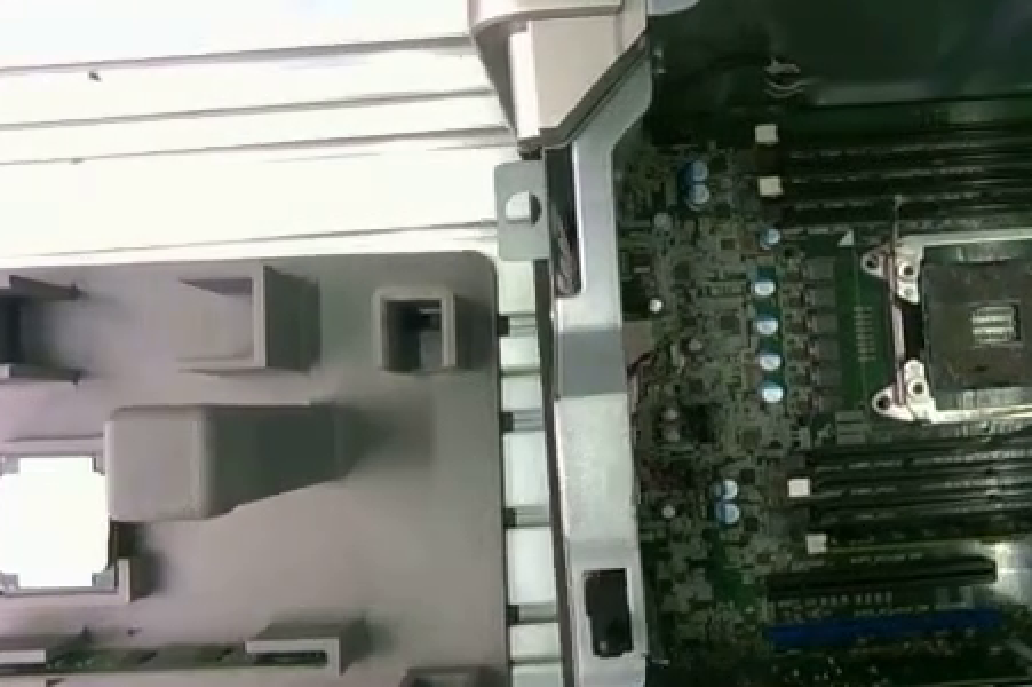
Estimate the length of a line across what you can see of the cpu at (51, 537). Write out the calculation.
Actual size ≈ 5.1 cm
Edges: (51, 456), (51, 589)
Apparent size = 589 - 456 = 133 px
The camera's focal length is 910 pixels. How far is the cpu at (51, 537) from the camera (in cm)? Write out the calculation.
Distance = focal length · actual size / apparent size = 910 · 5.1 / 133 = 34.9 cm
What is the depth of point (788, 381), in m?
0.359
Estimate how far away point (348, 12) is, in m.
0.378
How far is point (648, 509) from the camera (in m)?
0.354
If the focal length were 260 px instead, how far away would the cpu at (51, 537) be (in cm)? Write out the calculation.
Distance = focal length · actual size / apparent size = 260 · 5.1 / 133 = 10.0 cm
